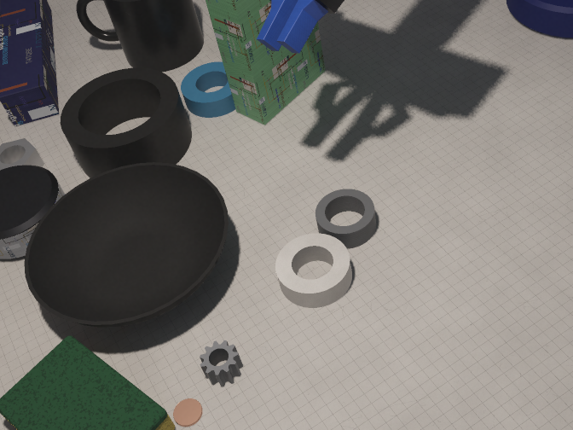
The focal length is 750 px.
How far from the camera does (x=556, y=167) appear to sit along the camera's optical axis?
2.014 feet

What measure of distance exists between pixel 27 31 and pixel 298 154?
34.6cm

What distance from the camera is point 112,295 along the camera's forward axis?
0.596 m

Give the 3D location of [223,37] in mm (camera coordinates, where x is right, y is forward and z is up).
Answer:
(-54, 651, 154)

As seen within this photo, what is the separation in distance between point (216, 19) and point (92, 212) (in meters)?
0.194

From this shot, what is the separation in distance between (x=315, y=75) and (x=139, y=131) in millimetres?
188

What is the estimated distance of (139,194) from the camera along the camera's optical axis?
64.3 centimetres

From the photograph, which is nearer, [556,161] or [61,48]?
[556,161]

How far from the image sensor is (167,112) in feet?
2.183

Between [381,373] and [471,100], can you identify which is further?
[471,100]

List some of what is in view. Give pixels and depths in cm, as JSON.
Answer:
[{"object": "gear", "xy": [218, 357], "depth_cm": 54.0}, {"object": "box", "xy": [27, 61], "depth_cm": 76.9}]

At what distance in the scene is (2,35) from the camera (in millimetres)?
808

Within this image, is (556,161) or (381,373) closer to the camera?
(381,373)

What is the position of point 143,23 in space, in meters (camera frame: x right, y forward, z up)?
(-0.140, 0.742, 0.188)

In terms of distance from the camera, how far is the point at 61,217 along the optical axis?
2.045 feet

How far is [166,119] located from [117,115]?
9.6cm

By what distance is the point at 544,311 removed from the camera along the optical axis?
52.8 cm

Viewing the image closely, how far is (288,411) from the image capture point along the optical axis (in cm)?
51.0
